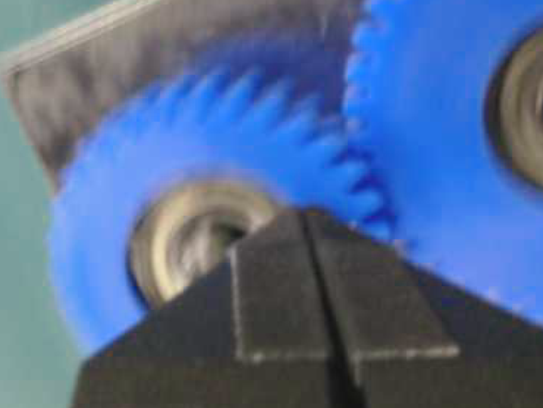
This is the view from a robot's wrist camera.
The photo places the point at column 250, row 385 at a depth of 4 inches.
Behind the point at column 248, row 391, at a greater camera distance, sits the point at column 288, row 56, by 5 inches.
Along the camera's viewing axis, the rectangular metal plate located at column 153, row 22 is 8 inches out.
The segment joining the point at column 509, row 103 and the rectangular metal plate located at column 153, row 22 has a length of 3 inches.
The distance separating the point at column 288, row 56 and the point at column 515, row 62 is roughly 2 inches.
